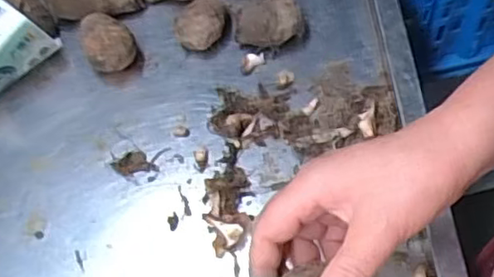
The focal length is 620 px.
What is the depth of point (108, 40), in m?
0.442
